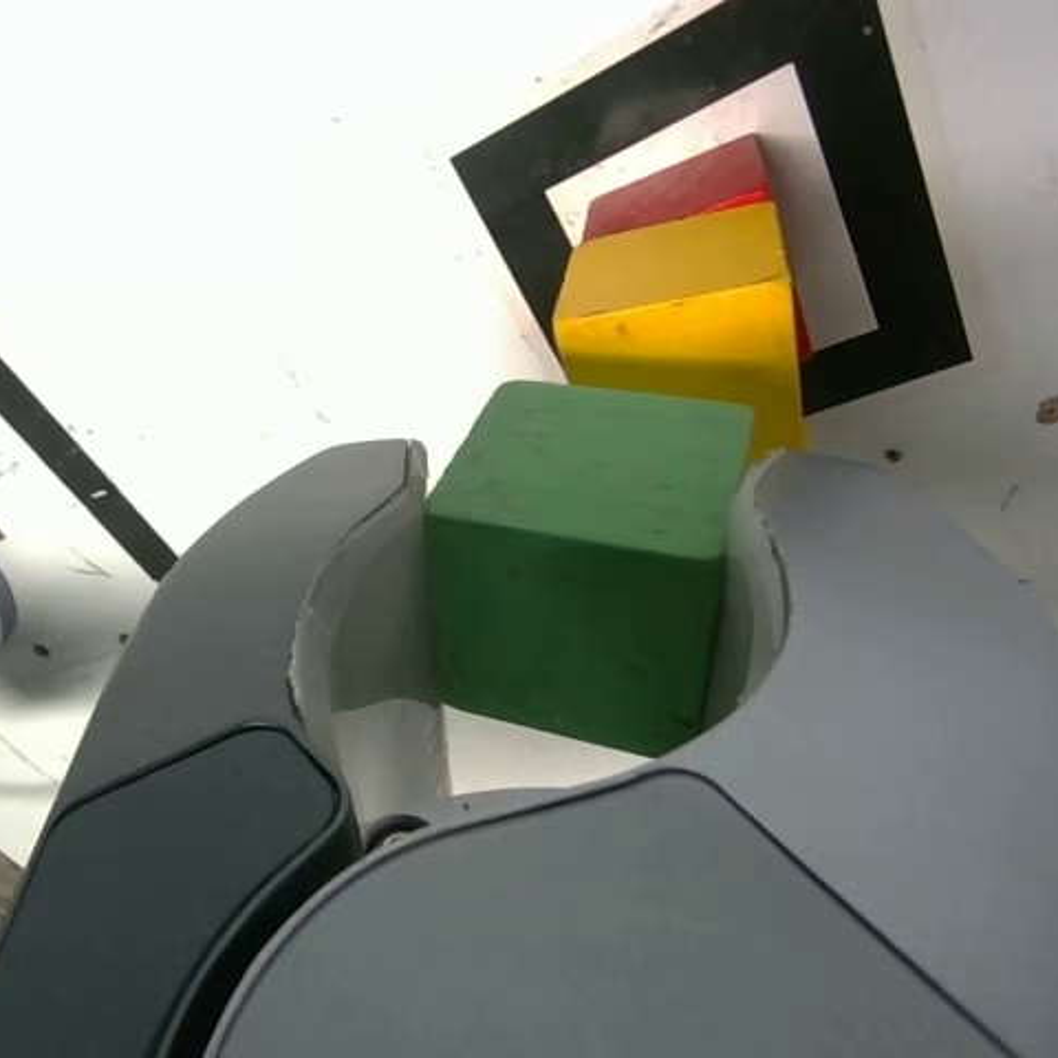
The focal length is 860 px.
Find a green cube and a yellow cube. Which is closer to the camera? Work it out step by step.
Green cube: at (596, 556), depth ≈ 10.3 cm
Yellow cube: at (686, 325), depth ≈ 14.9 cm
Depths: 10.3 < 14.9
Closer: green cube
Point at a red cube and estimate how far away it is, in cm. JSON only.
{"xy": [686, 188], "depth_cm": 19.0}
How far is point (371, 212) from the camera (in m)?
0.231
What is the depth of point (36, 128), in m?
0.238
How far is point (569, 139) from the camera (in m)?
0.209
